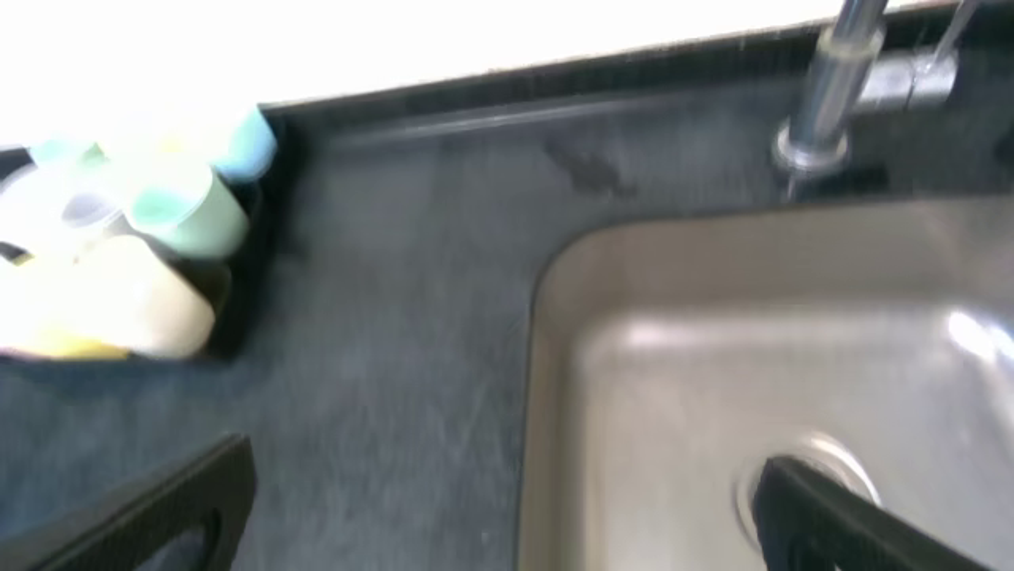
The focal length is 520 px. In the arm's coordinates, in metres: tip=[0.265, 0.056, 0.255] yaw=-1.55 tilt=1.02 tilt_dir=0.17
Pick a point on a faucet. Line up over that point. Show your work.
Faucet: pixel (857, 84)
Where the gripper would land: (612, 553)
Offset right in the picture ≈ 0.183 m
Offset up in the picture ≈ 0.261 m
Picture right, in the arm's axes = (cos(yaw), sin(yaw)) = (cos(-1.55), sin(-1.55)) = (0.021, -1.000)
Picture up, in the arm's axes = (-sin(yaw), cos(yaw)) = (1.000, 0.021)
Move = offset right · picture right + offset up · picture up = 0.183 · (0.021, -1.000) + 0.261 · (1.000, 0.021) = (0.265, -0.178) m
Target = tip + move = (0.265, 0.056) + (0.265, -0.178) = (0.530, -0.122) m
Length of the move = √(0.265² + (-0.178)²) = 0.319 m
Lined up before the move (within 0.02 m)? 0.319 ≥ 0.02, so no
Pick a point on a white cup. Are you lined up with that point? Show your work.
White cup: pixel (135, 310)
Where the gripper would land: (612, 553)
Offset right in the picture ≈ -0.307 m
Offset up in the picture ≈ 0.139 m
Picture right, in the arm's axes = (cos(yaw), sin(yaw)) = (cos(-1.55), sin(-1.55)) = (0.021, -1.000)
Picture up, in the arm's axes = (-sin(yaw), cos(yaw)) = (1.000, 0.021)
Move = offset right · picture right + offset up · picture up = -0.307 · (0.021, -1.000) + 0.139 · (1.000, 0.021) = (0.133, 0.310) m
Target = tip + move = (0.265, 0.056) + (0.133, 0.310) = (0.398, 0.366) m
Length of the move = √(0.133² + 0.310²) = 0.337 m
Lined up (within 0.02 m)? 0.337 ≥ 0.02, so no
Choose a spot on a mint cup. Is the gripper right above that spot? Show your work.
Mint cup: pixel (184, 211)
Where the gripper would land: (612, 553)
Offset right in the picture ≈ -0.300 m
Offset up in the picture ≈ 0.226 m
Picture right, in the arm's axes = (cos(yaw), sin(yaw)) = (cos(-1.55), sin(-1.55)) = (0.021, -1.000)
Picture up, in the arm's axes = (-sin(yaw), cos(yaw)) = (1.000, 0.021)
Move = offset right · picture right + offset up · picture up = -0.300 · (0.021, -1.000) + 0.226 · (1.000, 0.021) = (0.220, 0.305) m
Target = tip + move = (0.265, 0.056) + (0.220, 0.305) = (0.485, 0.361) m
Length of the move = √(0.220² + 0.305²) = 0.376 m
Lined up (within 0.02 m)? 0.376 ≥ 0.02, so no
